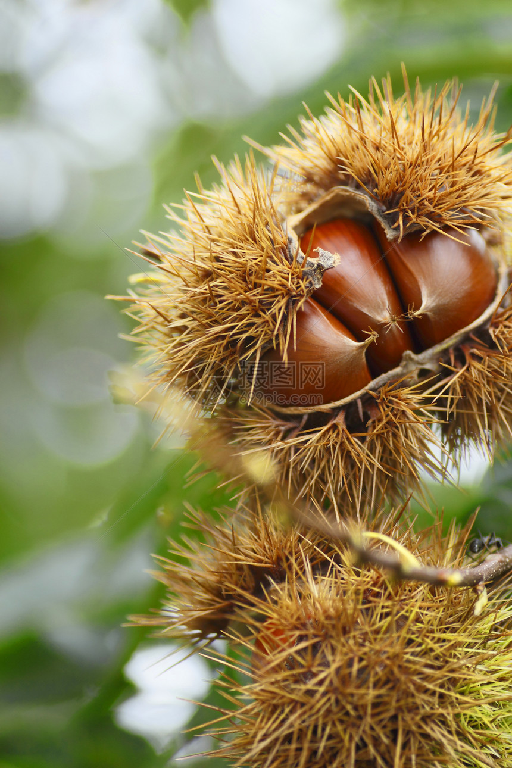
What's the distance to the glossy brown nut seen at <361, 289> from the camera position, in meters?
I'd say 0.124 meters.
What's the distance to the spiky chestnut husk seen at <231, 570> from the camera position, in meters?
I'd say 0.124 meters.
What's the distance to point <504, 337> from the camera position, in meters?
I'd say 0.129 meters.
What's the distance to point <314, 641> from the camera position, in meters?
I'd say 0.105 meters.
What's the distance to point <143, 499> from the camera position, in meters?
I'd say 0.171 meters.
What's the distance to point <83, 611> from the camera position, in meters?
I'd say 0.165 meters.
